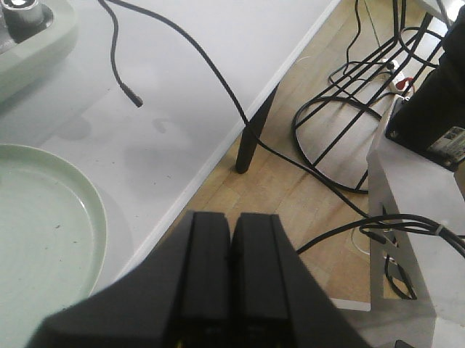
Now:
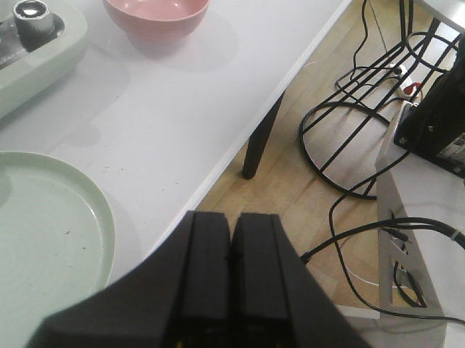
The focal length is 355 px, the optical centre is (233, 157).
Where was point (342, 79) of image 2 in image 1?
[335, 74]
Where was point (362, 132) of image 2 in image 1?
[355, 126]
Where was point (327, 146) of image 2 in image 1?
[320, 141]
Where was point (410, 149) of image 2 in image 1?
[401, 143]
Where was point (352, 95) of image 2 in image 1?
[345, 90]
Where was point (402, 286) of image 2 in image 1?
[393, 278]
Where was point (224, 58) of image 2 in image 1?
[217, 51]
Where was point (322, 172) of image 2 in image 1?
[315, 167]
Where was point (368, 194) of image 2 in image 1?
[360, 188]
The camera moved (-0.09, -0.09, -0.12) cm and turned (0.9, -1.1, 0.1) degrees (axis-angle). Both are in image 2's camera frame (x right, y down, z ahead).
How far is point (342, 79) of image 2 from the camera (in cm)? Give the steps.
Match in image 1: (335, 74)
Lens distortion: small
Without the rotation = (335, 74) rotated by (-0.9, 1.1, -0.1) degrees = (342, 79)
Shift in x = 342 − 342 = 0 px, too small to triangulate
Depth by eye ≈ 170.1 cm
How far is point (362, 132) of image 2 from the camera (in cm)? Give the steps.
Match in image 1: (355, 126)
Lens distortion: small
Without the rotation = (355, 126) rotated by (-0.9, 1.1, -0.1) degrees = (362, 131)
Shift in y = 131 − 132 = -1 px, too small to triangulate
Depth by eye ≈ 153.0 cm
